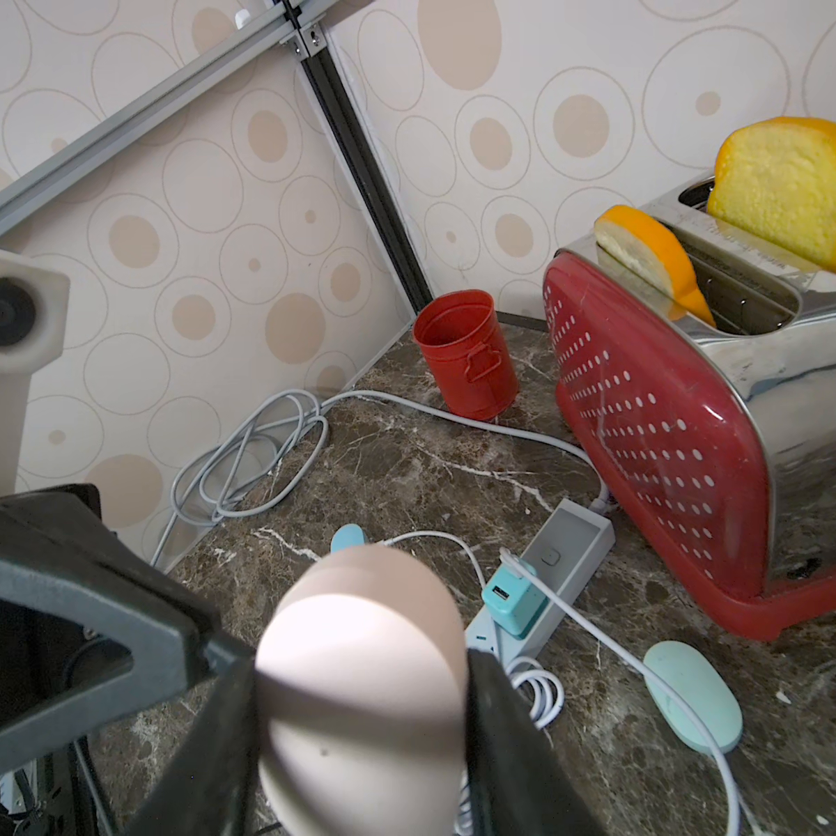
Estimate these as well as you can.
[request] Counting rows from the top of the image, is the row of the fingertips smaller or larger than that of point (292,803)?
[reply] Smaller.
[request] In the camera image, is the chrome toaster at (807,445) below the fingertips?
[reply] No.
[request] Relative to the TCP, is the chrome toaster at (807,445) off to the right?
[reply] Yes.
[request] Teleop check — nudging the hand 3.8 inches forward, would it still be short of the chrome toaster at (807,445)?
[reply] Yes.
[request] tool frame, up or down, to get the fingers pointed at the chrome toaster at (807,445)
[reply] Down.
